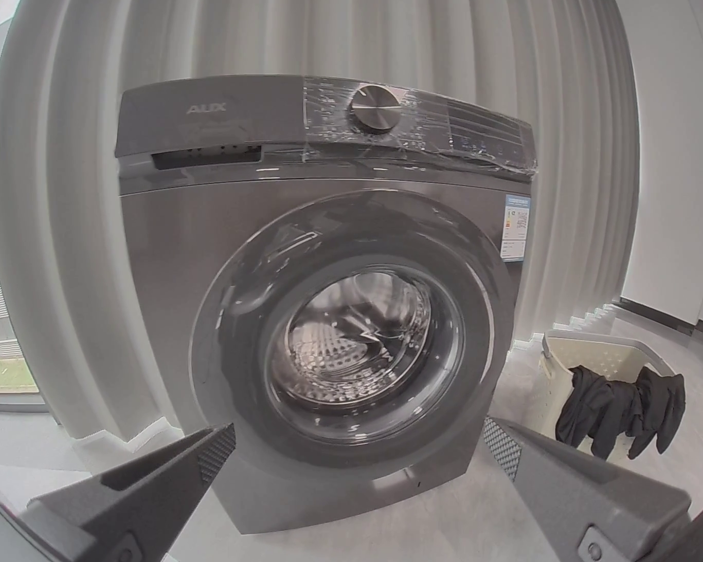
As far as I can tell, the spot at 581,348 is 0.648 m from the camera.
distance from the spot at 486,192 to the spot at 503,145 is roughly 0.080 m
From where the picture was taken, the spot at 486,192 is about 0.358 m away.
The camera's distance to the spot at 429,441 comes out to 0.420 m.
